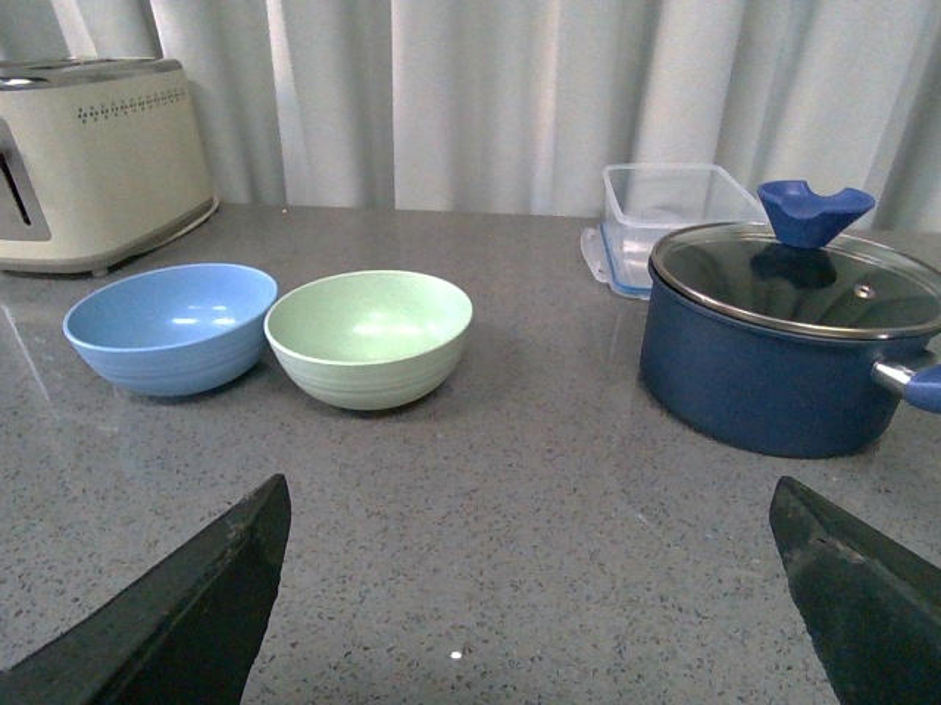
measured depth of the blue bowl at (174, 331) = 43.9 centimetres
required lateral move for the green bowl at (368, 341) = left
left or right the blue bowl at (174, 331) = left
fingertips to the green bowl at (368, 341) along approach axis = 30.5 centimetres
